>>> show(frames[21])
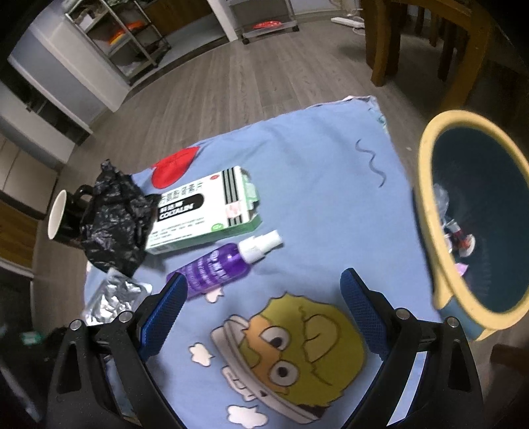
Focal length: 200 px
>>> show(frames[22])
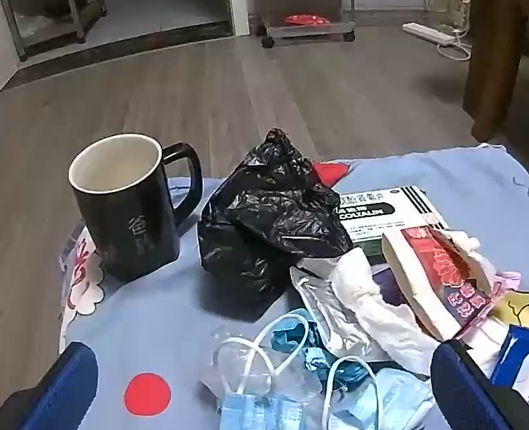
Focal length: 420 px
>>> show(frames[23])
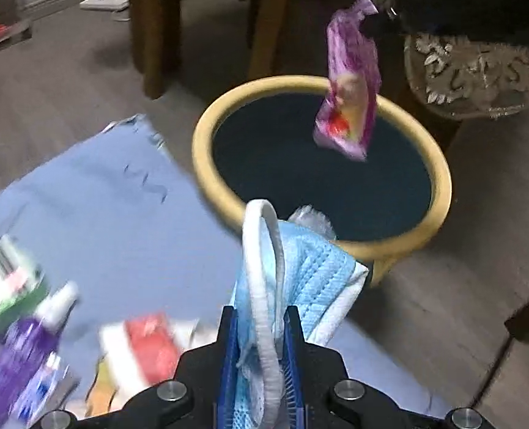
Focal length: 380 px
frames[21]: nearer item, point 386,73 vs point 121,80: point 386,73
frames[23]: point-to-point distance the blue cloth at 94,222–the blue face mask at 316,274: 23cm
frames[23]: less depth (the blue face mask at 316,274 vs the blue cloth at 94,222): the blue face mask
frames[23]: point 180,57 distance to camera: 89cm
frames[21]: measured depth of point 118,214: 19cm
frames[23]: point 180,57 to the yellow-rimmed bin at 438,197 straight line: 78cm
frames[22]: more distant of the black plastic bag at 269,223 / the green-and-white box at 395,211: the green-and-white box
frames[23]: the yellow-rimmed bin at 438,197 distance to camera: 33cm
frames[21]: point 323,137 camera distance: 21cm
